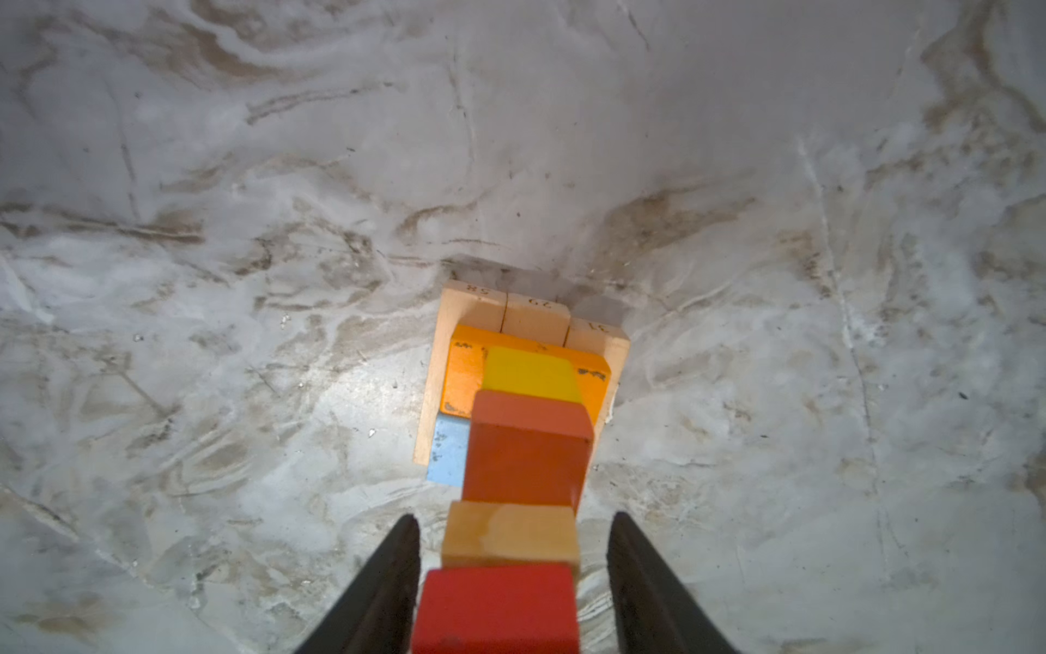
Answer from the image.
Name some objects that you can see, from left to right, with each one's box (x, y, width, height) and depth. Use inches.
- natural wooden block: [413, 280, 94, 185]; 5.4 in
- blue wooden block: [427, 412, 43, 75]; 5.5 in
- natural wooden block: [439, 325, 172, 99]; 5.0 in
- yellow wooden block: [441, 501, 139, 79]; 3.2 in
- natural wooden block: [461, 390, 132, 123]; 3.4 in
- natural wooden block: [500, 293, 70, 53]; 5.4 in
- natural wooden block: [565, 318, 65, 137]; 5.6 in

